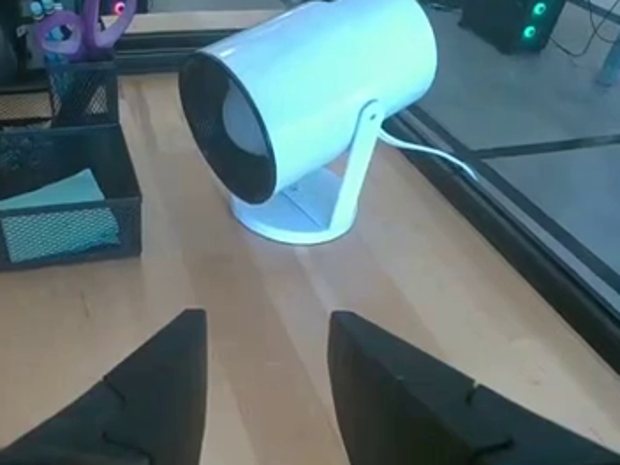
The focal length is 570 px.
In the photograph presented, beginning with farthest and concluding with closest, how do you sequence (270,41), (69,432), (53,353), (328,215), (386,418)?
1. (328,215)
2. (270,41)
3. (53,353)
4. (386,418)
5. (69,432)

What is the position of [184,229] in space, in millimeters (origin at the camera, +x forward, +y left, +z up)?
(422, 95, 2)

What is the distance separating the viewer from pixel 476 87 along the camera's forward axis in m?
2.945

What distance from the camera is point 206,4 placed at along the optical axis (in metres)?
3.119

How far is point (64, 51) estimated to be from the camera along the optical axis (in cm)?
37.1

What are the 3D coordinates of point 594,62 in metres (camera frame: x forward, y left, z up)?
(3.340, -1.467, 0.891)

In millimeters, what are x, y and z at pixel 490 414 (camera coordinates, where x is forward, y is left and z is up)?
(70, -20, -21)

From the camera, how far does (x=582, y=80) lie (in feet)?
10.512

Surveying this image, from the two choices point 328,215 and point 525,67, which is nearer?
point 328,215

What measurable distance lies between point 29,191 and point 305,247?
0.219 meters

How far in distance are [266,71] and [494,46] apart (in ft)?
11.148

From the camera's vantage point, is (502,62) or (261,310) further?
(502,62)

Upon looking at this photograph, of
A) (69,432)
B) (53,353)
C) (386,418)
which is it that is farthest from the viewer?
(53,353)

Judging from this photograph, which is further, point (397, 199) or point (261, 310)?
point (397, 199)

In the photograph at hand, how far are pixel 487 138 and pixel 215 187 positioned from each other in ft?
7.298

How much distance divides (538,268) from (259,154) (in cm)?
21.6

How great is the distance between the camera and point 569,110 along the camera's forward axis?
2882 millimetres

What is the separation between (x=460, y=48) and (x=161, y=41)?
295.5cm

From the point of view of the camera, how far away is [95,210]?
352mm

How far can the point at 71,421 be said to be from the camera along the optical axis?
59 mm

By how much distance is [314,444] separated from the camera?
0.303 metres

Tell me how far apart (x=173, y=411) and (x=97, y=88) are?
41.1cm

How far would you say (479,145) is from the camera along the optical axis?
2473 millimetres
